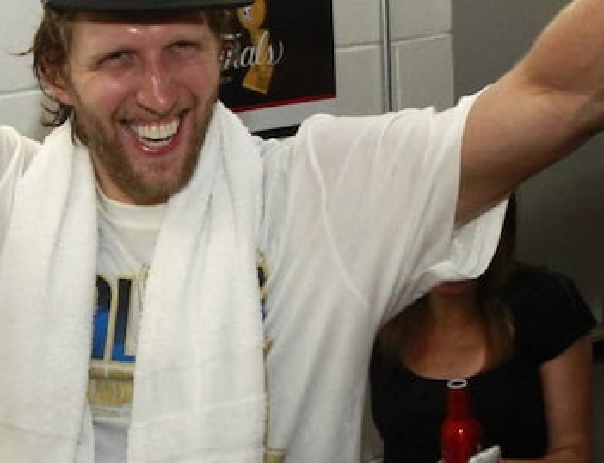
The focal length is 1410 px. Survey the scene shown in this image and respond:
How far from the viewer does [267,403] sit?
165cm

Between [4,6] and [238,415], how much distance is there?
93 centimetres

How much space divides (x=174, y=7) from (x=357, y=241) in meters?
0.34

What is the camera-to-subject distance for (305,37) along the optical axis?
8.69 feet

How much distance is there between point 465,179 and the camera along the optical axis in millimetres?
1550

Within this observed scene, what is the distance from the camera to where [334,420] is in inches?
66.0

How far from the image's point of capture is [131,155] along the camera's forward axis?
1.65 m

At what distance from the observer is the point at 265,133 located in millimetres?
2623

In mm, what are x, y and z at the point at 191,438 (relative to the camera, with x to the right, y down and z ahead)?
(-125, 234, 1600)

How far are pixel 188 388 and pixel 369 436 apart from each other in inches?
52.3

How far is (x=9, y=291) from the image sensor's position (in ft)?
5.36

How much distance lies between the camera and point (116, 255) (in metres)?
1.69

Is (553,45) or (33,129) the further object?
(33,129)

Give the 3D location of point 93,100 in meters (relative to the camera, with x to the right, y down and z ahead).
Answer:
(-0.24, -0.15, 1.65)

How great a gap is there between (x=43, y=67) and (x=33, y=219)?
26 centimetres

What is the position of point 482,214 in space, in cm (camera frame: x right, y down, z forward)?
(20, -2, 160)

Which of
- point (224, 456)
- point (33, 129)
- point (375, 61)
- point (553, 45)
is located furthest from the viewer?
point (375, 61)

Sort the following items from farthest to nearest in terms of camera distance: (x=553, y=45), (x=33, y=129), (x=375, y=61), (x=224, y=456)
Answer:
(x=375, y=61) > (x=33, y=129) > (x=224, y=456) > (x=553, y=45)

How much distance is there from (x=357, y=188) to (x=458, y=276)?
16 centimetres

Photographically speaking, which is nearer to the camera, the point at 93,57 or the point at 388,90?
the point at 93,57

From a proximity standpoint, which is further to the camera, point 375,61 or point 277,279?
point 375,61

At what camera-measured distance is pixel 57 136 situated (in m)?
1.73

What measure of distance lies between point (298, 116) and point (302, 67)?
0.09 metres
